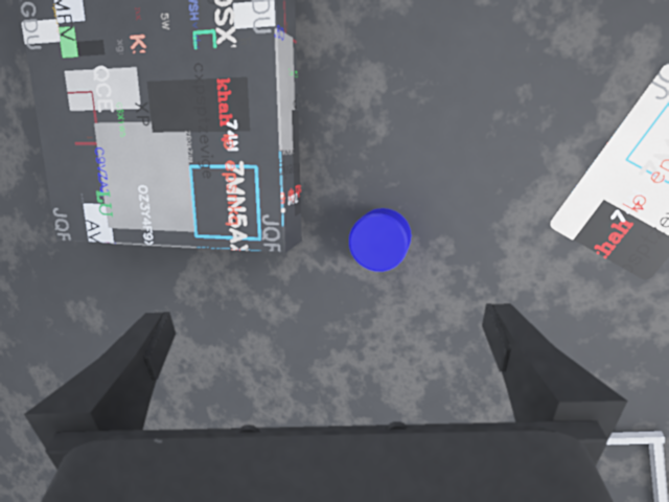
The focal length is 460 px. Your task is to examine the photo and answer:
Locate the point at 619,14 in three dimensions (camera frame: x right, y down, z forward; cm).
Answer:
(12.5, -10.4, 20.4)

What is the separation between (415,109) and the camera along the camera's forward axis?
9.23 inches

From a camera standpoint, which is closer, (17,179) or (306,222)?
(306,222)

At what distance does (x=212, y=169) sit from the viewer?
239mm

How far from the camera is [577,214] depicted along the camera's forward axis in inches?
8.92

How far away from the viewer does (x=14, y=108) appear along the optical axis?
29.5 centimetres

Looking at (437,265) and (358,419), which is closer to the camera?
(437,265)

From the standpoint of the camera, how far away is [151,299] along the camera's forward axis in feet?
0.995

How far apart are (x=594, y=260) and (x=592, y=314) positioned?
0.028 meters

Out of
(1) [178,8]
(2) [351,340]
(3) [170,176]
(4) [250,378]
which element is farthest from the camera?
(4) [250,378]

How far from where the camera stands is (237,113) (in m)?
0.228

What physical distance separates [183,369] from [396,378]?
14.3 centimetres

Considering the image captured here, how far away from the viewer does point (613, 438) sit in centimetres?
24.4

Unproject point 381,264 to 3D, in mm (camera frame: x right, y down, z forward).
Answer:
(24, 7, 237)

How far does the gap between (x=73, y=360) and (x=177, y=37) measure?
239mm

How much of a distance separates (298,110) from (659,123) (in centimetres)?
17.2

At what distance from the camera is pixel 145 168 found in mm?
249
